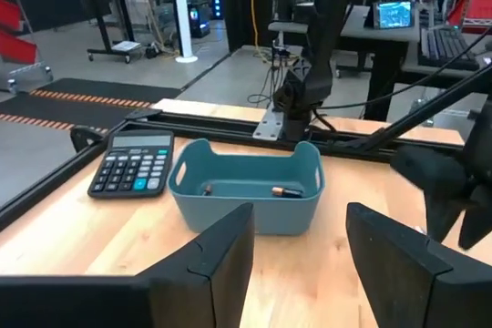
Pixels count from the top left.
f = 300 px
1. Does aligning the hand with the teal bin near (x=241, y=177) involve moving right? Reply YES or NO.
NO.
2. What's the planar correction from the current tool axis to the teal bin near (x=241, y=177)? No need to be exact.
Left: 0.07m, down: 0.13m.
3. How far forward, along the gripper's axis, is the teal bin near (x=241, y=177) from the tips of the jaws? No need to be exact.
Around 0.37m.
